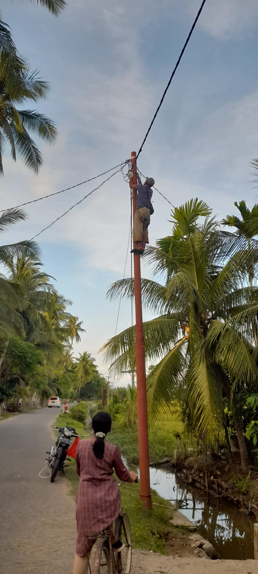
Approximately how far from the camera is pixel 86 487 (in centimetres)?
276

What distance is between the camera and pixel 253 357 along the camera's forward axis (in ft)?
27.3

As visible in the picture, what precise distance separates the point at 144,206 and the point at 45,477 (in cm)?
602

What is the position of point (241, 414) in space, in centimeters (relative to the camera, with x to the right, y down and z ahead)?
(298, 337, 995)

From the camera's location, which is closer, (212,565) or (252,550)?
(212,565)

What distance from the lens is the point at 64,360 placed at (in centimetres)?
5094

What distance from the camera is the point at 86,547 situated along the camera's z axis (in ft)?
8.57

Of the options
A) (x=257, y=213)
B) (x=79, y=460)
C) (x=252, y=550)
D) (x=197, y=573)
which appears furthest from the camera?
(x=257, y=213)

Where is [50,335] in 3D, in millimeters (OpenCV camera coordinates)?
(-6477, 3987, 30961)

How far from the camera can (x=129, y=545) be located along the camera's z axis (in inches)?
135

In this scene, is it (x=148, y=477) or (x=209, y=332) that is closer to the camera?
(x=148, y=477)

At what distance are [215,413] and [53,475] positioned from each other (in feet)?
11.7

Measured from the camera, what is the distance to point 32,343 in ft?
91.0

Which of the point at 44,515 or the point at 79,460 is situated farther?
the point at 44,515

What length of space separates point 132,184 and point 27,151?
7.93m

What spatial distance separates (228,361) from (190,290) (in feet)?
5.96

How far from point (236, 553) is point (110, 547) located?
5.20 m

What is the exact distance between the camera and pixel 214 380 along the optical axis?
8.91m

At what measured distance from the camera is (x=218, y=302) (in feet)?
32.2

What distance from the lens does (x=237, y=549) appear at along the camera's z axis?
6.80m

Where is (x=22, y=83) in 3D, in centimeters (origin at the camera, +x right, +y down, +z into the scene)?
(-307, -584, 1082)

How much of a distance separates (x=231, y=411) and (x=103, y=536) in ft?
27.3

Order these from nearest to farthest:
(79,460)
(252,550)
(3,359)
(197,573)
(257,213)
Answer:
(79,460)
(197,573)
(252,550)
(257,213)
(3,359)
